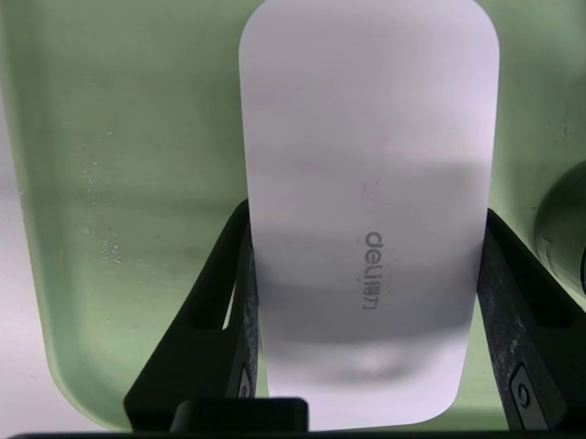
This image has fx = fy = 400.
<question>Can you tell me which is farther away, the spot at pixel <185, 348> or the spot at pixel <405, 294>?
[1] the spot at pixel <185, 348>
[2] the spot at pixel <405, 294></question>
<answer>2</answer>
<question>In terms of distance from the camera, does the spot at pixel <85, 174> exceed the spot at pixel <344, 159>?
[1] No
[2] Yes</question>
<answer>2</answer>
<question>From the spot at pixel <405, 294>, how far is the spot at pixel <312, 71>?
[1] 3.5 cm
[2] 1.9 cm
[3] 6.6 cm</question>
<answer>3</answer>
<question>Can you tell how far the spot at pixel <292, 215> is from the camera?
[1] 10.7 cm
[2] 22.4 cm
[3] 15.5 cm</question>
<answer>1</answer>
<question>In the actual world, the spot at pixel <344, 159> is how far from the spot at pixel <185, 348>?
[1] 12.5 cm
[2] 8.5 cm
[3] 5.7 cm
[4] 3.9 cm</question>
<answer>3</answer>
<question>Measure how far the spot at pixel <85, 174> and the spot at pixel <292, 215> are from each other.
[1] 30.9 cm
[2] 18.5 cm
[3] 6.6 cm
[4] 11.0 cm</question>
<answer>3</answer>
